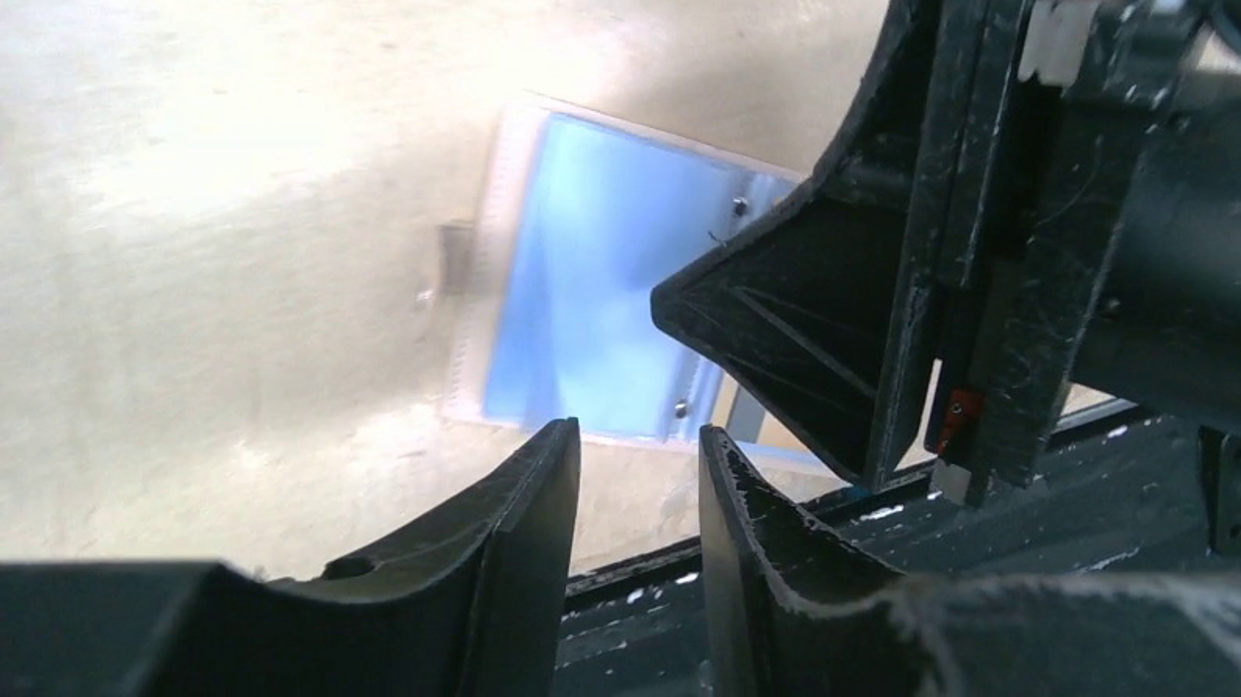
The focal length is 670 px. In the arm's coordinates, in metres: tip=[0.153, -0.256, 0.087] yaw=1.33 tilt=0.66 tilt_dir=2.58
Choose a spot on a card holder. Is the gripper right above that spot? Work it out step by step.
Card holder: at (602, 299)
Spot straight below the gripper: (590, 350)
Error right in the image ≈ 0.004 m
Error up in the image ≈ 0.016 m
Image right, in the arm's axes = (cos(yaw), sin(yaw)) = (cos(1.33), sin(1.33)) = (0.238, 0.971)
Image up, in the arm's axes = (-sin(yaw), cos(yaw)) = (-0.971, 0.238)
Move = error right · image right + error up · image up = 0.004 · (0.238, 0.971) + 0.016 · (-0.971, 0.238) = (-0.015, 0.008) m
Target = tip + move = (0.153, -0.256) + (-0.015, 0.008) = (0.138, -0.248) m
Length of the move = √((-0.015)² + 0.008²) = 0.017 m
Lined up (within 0.02 m)? 0.017 < 0.02, so yes
